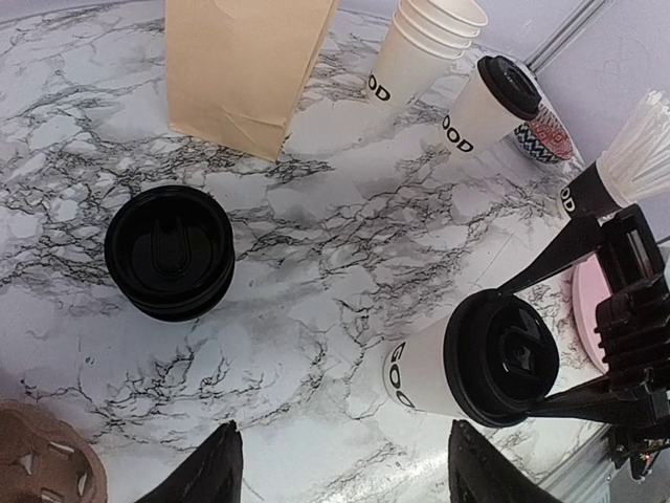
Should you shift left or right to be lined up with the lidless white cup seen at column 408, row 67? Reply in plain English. For alignment with the lidless white cup seen at column 408, row 67, the direction of travel is right.
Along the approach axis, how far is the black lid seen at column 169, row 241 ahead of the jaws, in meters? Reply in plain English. The approach-axis offset between the TCP and the black lid seen at column 169, row 241 is 0.152 m.
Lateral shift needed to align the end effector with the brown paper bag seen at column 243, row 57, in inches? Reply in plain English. I need to move sideways to line up with the brown paper bag seen at column 243, row 57, and the move is 2.8 in to the left.
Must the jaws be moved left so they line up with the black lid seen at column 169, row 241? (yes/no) yes
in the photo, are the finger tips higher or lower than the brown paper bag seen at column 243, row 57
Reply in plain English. The finger tips are lower in the photo.
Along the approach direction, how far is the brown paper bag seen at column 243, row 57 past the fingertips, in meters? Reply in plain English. Counting only the direction the gripper points, the brown paper bag seen at column 243, row 57 is ahead of the jaw tips by 0.190 m.
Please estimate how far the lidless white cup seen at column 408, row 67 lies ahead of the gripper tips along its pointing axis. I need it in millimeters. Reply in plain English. In the gripper's forward direction, the gap from the tips to the lidless white cup seen at column 408, row 67 measures 324 mm.
